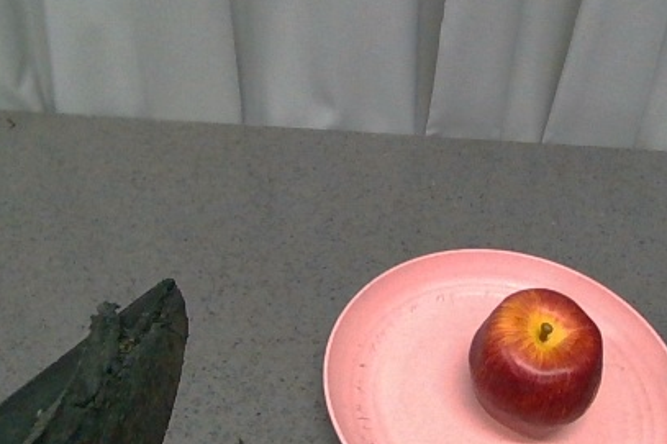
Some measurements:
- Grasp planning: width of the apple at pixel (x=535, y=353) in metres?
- about 0.08 meters
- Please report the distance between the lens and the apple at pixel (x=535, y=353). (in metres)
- about 0.37 meters
